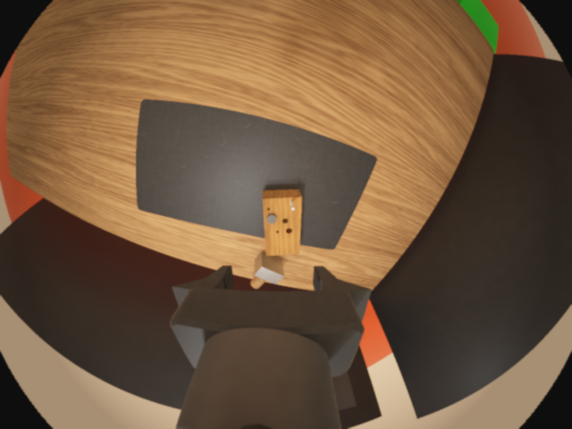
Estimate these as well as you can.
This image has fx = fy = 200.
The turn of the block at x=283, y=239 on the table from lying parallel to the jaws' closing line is 90°.
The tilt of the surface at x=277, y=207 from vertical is 90°.
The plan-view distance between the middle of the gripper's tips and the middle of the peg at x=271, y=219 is 11.1 centimetres.
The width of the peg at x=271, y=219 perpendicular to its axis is 2.3 centimetres.
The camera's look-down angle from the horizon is 60°.
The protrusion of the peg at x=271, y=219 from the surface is 0.8 centimetres.
